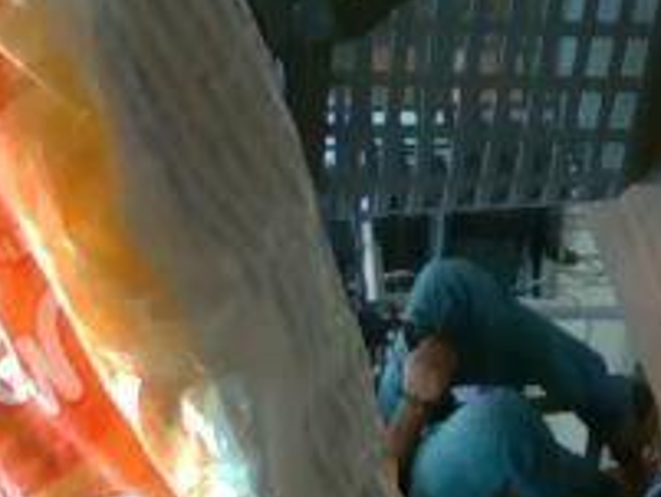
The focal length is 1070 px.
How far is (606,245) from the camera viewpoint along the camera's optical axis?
825 mm

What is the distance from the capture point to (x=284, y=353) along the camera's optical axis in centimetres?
9.2

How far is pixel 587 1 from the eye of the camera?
0.664m

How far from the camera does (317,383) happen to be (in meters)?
0.095

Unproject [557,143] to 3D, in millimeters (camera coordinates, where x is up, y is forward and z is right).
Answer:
(71, 716, 151)

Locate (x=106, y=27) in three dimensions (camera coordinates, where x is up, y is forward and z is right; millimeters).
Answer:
(18, 87, -19)

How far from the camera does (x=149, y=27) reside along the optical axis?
0.295ft

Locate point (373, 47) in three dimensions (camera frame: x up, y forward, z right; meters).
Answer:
(0.127, 0.669, 0.027)

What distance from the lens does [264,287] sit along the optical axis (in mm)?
93

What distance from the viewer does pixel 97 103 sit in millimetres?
87

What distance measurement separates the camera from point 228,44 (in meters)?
0.096

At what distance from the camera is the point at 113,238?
0.285 ft
